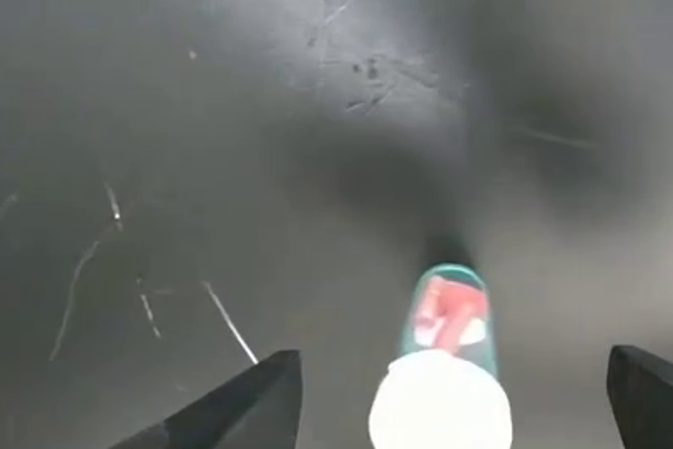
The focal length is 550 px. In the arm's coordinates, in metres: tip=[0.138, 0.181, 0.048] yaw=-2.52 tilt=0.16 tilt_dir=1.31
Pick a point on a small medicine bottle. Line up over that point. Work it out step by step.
Small medicine bottle: at (444, 388)
Going straight down, the gripper lands at: (468, 377)
Offset right in the picture ~ -0.004 m
Offset up in the picture ~ 0.001 m
Picture right, in the arm's axes = (cos(yaw), sin(yaw)) = (cos(-2.52), sin(-2.52)) = (-0.813, -0.582)
Picture up, in the arm's axes = (-sin(yaw), cos(yaw)) = (0.582, -0.813)
Move = offset right * picture right + offset up * picture up = -0.004 * (-0.813, -0.582) + 0.001 * (0.582, -0.813) = (0.004, 0.002) m
Goal = tip + move = (0.138, 0.181) + (0.004, 0.002) = (0.142, 0.183) m
Distance to move = sqrt(0.004**2 + 0.002**2) = 0.004 m
Lined up before the move (within 0.02 m)? 0.004 < 0.02, so yes
